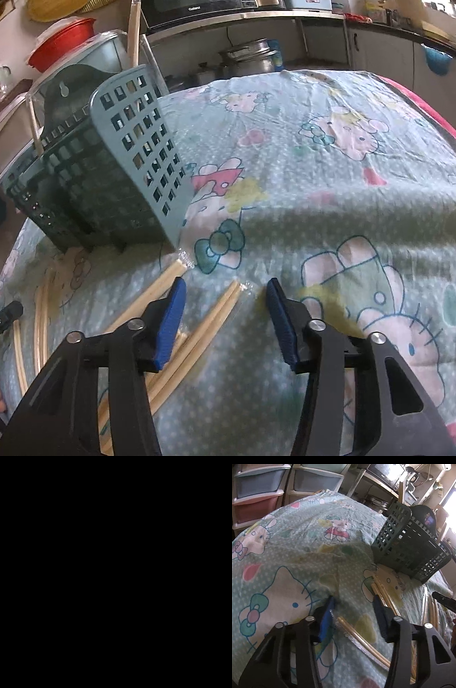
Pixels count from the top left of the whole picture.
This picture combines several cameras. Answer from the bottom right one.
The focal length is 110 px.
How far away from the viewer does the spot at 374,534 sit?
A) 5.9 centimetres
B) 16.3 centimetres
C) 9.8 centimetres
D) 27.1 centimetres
D)
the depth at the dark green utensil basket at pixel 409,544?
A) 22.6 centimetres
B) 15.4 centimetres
B)
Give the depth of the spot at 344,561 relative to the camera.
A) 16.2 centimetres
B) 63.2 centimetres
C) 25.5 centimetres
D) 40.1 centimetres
A)
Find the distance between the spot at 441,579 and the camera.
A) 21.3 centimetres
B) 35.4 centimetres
B)
